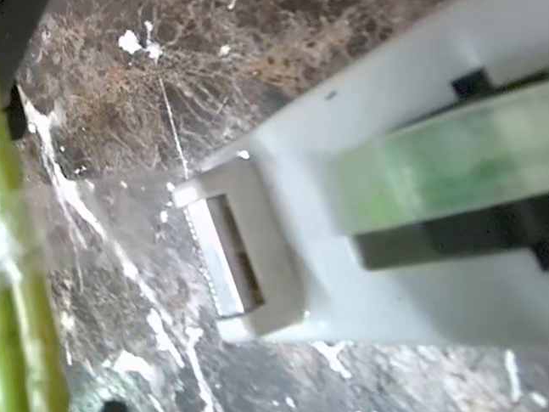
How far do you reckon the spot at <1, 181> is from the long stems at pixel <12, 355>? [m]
Around 0.022 metres.
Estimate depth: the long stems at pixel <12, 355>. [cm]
Looks like 7.2 centimetres.
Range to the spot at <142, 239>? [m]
0.213 metres or so.
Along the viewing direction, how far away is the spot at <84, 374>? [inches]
Estimated at 9.5 inches.
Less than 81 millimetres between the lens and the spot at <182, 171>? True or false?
false
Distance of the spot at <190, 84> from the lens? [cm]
19.1 centimetres or so.
